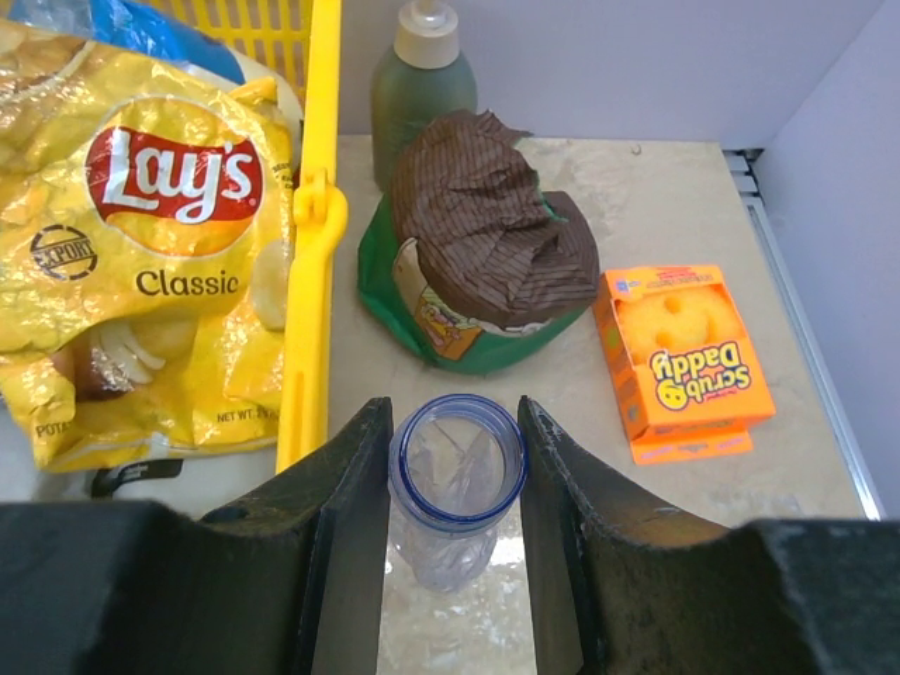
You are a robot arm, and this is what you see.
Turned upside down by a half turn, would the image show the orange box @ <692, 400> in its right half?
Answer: no
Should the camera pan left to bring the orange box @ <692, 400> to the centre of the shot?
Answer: no
